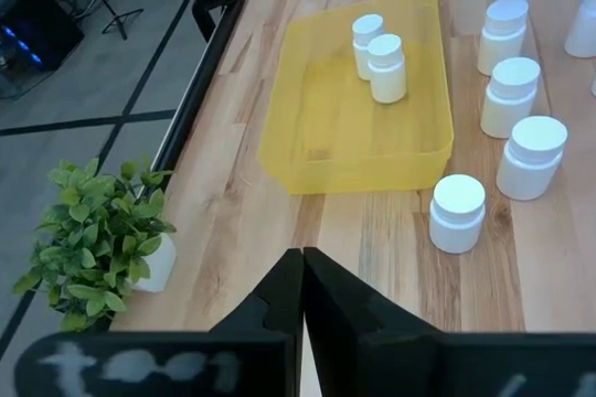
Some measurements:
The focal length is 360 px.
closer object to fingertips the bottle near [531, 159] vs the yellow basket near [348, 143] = The bottle.
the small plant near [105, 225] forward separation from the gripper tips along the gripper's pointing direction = 19.4 centimeters.
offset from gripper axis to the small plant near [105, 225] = Left 16.0 centimeters and down 7.3 centimeters.
